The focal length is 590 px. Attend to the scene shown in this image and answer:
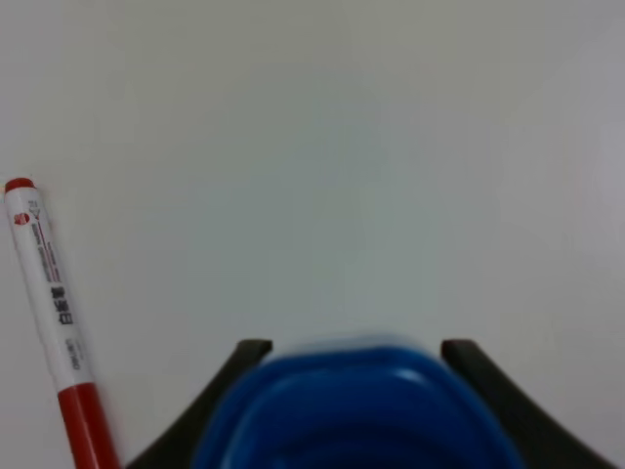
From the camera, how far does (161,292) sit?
22.7 centimetres

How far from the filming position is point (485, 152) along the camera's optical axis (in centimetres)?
21.8

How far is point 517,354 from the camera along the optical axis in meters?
0.20

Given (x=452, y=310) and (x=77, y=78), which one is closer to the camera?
(x=452, y=310)

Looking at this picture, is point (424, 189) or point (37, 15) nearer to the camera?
point (424, 189)

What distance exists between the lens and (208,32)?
10.34 inches

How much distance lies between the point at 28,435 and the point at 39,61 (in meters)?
0.17

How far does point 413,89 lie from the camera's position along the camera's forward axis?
232mm

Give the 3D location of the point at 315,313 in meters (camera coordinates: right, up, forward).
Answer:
(-0.001, -0.027, 0.216)

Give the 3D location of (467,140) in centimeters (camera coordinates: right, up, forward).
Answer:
(5.5, 3.6, 22.1)

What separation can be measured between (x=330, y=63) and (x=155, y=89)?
78 mm

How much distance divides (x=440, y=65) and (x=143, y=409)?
0.560ft

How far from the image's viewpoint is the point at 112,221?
24.3 cm

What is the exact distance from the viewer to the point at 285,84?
0.25 meters

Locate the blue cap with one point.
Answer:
(356,411)

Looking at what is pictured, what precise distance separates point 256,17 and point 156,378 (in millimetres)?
157

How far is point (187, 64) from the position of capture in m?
0.26
